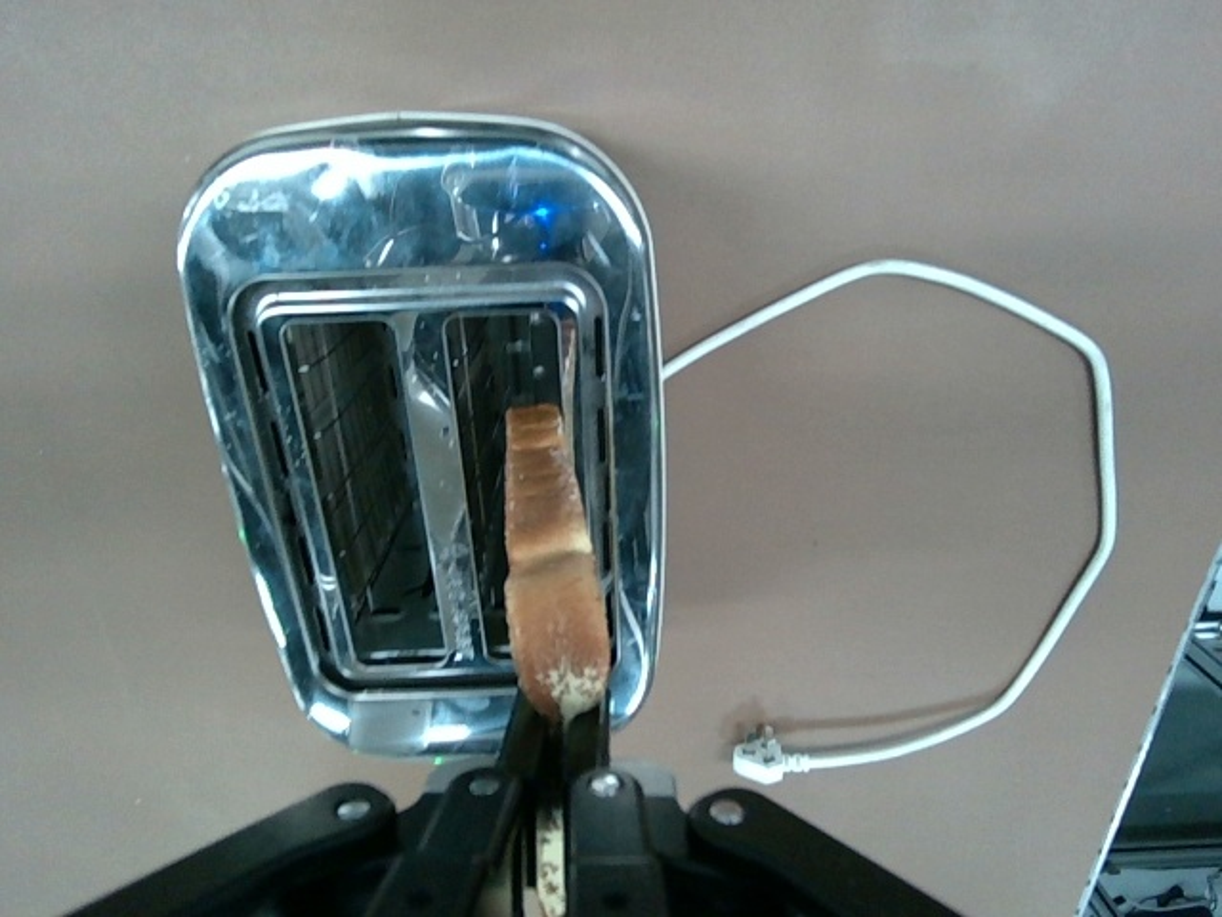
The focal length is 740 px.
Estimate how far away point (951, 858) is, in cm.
62.4
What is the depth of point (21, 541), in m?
0.461
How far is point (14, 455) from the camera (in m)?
0.437
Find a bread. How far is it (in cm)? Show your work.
Position in the image: (554, 593)
Opposite edges: (509, 568), (593, 558)
Apparent size = √((593 − 509)² + (568 − 558)²) = 85 px
Physical size ≈ 1.7 cm
Depth = focal length × physical size / apparent size = 740 × 1.7 / 85 = 14.8 cm
